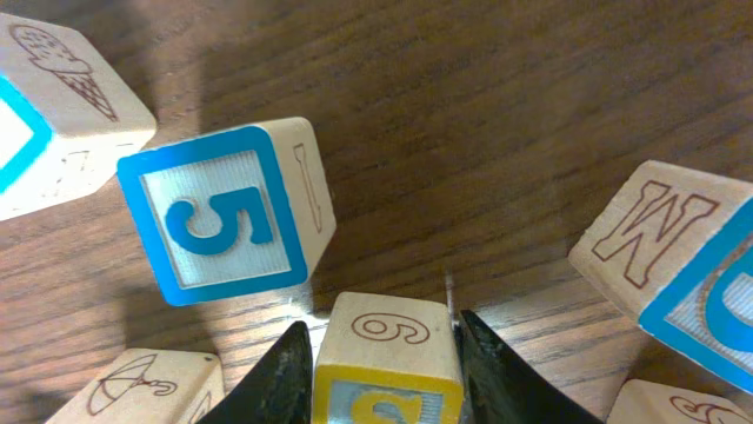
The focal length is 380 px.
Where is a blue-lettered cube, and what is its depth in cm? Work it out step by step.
Position in the image: (226, 190)
Endpoints: (211, 135), (250, 292)
Span in the image = √((250 − 211)² + (292 − 135)²) = 162 px
True span ≈ 2.9 cm
Distance from the camera = focal length × true span / span in the image = 380 × 2.9 / 162 = 6.8 cm
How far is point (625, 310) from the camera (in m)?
0.073
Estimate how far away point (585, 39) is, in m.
0.084
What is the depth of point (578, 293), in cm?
10.0
